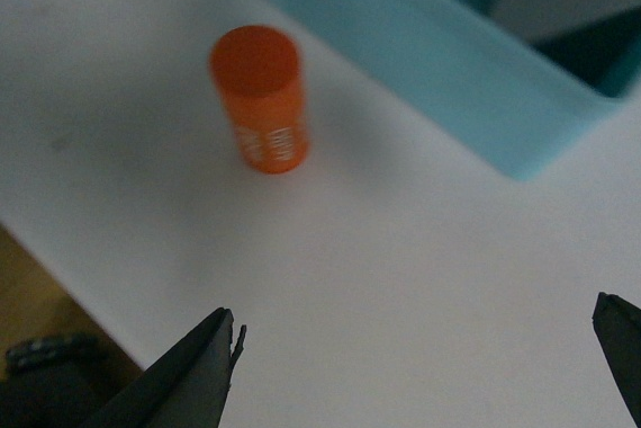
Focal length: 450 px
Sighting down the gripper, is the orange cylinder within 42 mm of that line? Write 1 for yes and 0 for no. 0
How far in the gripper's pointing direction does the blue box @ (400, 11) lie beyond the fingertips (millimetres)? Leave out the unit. 180
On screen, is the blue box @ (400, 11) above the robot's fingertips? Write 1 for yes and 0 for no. 1
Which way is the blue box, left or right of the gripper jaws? right
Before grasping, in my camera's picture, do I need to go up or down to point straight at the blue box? up
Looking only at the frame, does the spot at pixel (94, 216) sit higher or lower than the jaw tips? higher
